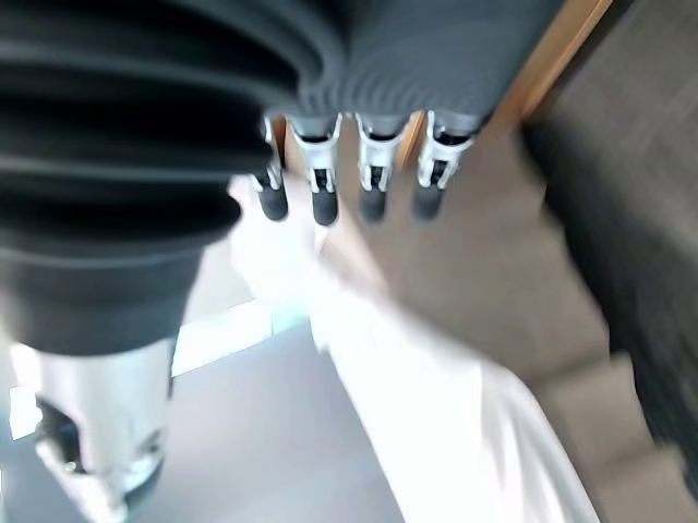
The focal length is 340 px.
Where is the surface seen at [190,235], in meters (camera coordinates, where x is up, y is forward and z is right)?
(0.008, 0.061, -0.025)

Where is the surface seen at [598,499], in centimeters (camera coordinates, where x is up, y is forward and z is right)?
(-38.9, 60.1, 47.1)

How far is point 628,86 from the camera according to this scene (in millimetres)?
655

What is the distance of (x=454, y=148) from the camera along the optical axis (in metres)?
0.14

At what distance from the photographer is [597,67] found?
691 mm

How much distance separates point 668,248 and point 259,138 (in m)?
0.95

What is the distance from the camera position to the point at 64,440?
117 mm

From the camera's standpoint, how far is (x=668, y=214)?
675 mm

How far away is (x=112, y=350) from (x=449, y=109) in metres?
0.09

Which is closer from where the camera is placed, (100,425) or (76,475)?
(100,425)

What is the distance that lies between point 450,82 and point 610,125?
2.929 feet

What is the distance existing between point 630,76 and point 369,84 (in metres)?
0.87

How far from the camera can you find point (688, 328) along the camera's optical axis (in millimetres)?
713

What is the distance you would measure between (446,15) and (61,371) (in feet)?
0.34

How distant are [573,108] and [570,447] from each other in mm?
709

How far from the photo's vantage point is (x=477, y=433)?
626 mm

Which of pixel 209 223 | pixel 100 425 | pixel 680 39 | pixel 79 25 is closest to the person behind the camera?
pixel 79 25

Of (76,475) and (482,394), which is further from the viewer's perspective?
(482,394)

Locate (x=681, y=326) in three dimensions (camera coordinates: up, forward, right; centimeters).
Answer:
(-10.1, 72.6, 74.8)

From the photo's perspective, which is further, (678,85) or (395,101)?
(678,85)

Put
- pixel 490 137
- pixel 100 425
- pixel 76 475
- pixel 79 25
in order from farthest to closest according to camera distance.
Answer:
pixel 490 137 → pixel 76 475 → pixel 100 425 → pixel 79 25

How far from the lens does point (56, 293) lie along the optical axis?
2.42 inches

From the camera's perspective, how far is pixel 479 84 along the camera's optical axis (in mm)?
75
